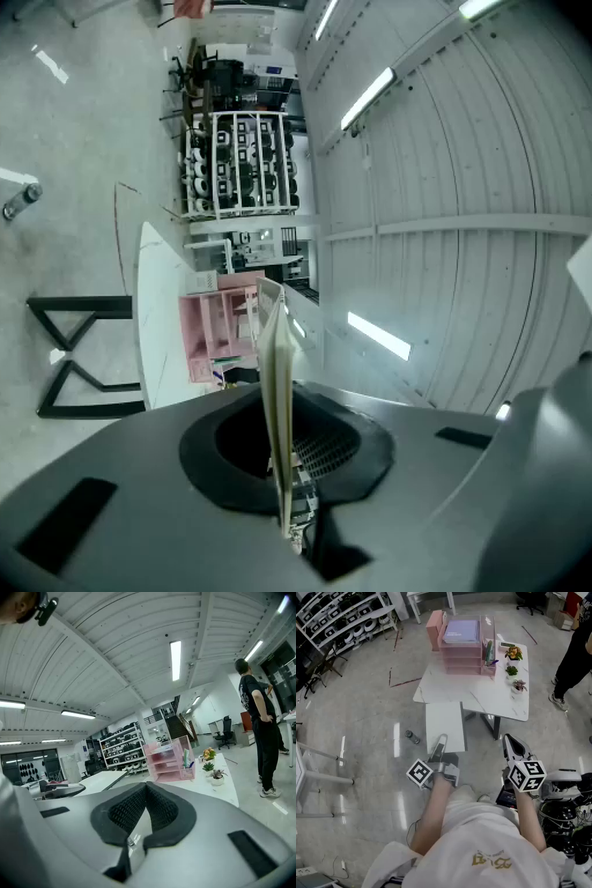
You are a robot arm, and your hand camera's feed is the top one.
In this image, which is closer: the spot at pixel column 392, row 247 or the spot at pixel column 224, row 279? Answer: the spot at pixel column 224, row 279
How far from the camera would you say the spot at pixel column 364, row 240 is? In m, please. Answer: 2.70 m
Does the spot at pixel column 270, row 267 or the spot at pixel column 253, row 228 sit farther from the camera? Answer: the spot at pixel column 270, row 267
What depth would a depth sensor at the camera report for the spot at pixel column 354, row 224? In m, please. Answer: 2.89 m
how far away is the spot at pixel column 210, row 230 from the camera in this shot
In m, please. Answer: 2.96 m
